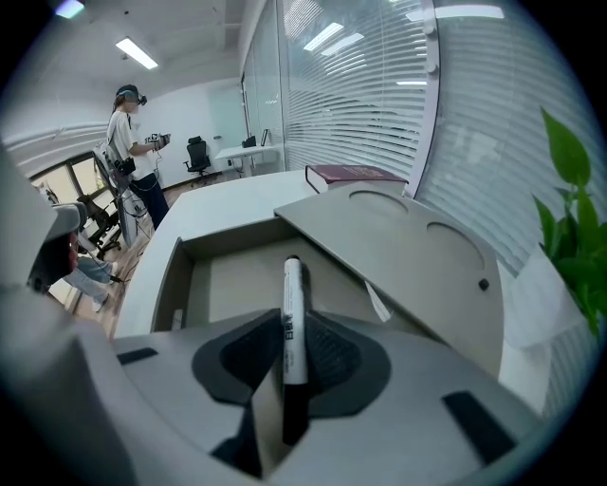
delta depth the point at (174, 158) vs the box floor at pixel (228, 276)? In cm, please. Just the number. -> 201.7
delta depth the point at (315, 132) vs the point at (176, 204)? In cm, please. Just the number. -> 31.5
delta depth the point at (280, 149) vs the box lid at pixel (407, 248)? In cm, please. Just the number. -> 102.9
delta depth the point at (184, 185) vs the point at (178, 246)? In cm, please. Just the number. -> 239.4
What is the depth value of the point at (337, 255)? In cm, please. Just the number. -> 10.3
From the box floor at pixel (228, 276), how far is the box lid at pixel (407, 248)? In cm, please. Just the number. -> 17.5
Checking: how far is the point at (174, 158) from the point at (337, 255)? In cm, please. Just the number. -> 373.1
